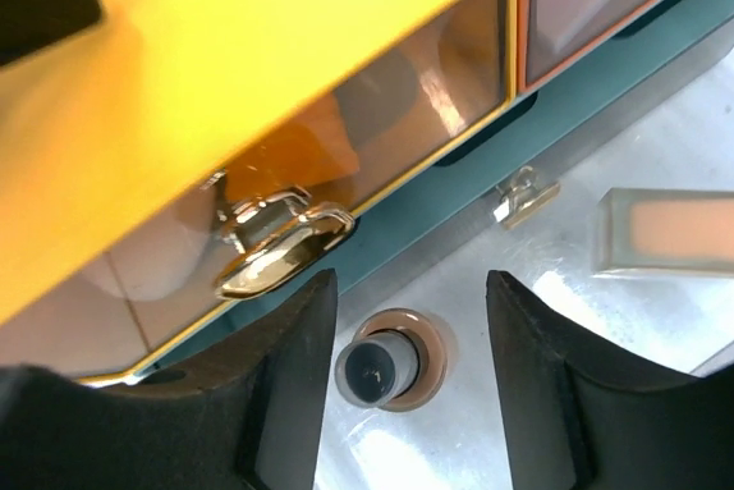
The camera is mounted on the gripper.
Query: To get the rectangular beige foundation bottle at (697,230) out of the picture by the shortest sideways route, do I slide it left or right?
Options: left | right
Result: right
Query: Which side edge, left or right, could the rectangular beige foundation bottle at (697,230) reach with the shorter sideways trip?
Options: right | left
Result: right
